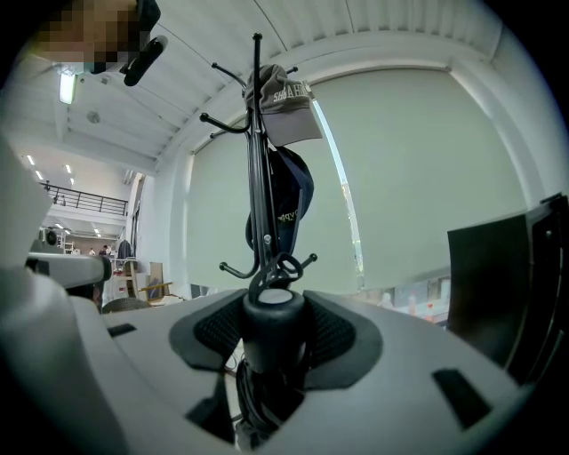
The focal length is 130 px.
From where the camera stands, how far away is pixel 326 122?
851mm

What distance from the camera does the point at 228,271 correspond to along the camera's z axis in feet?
0.96

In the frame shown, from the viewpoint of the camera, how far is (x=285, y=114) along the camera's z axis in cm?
23.1

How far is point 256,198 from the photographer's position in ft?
0.83

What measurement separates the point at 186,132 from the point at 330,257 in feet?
7.59

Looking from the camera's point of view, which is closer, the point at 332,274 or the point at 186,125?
the point at 332,274

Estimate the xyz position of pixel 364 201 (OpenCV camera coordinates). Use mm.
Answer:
(511, -153, 710)

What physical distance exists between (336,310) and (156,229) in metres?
2.40

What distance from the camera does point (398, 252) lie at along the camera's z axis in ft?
1.96

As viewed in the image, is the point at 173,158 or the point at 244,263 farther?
the point at 173,158

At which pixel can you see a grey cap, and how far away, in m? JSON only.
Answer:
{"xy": [284, 107], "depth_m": 0.220}

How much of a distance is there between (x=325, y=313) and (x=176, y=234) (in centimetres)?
181.2

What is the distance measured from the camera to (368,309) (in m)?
0.07

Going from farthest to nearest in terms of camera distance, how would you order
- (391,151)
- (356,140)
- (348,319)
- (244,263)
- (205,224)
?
1. (205,224)
2. (244,263)
3. (356,140)
4. (391,151)
5. (348,319)

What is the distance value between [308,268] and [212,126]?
6.344 feet

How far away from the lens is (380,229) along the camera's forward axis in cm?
65.6

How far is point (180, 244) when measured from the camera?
141.9 centimetres

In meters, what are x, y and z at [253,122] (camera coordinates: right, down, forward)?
(-0.057, -0.251, 0.271)
